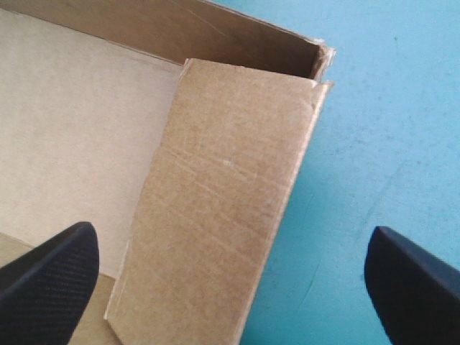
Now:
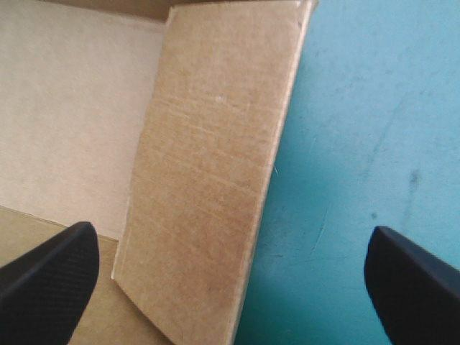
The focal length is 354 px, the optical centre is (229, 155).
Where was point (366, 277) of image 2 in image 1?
on the gripper
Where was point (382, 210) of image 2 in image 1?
hidden
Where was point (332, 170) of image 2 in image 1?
[326, 228]
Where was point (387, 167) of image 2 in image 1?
hidden
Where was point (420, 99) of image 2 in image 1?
[418, 168]
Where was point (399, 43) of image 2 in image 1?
[402, 111]
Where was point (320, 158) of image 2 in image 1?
[316, 214]
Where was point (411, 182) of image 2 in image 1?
hidden
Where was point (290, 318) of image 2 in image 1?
out of view
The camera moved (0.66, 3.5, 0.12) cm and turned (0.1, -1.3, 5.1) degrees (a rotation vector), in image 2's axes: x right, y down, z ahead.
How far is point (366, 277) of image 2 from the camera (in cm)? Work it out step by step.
In image 1: it moves with the camera, so can't triangulate
Depth ≈ 12.3 cm
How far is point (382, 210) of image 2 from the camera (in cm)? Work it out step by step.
In image 1: hidden, so can't triangulate
Depth ≈ 24.7 cm
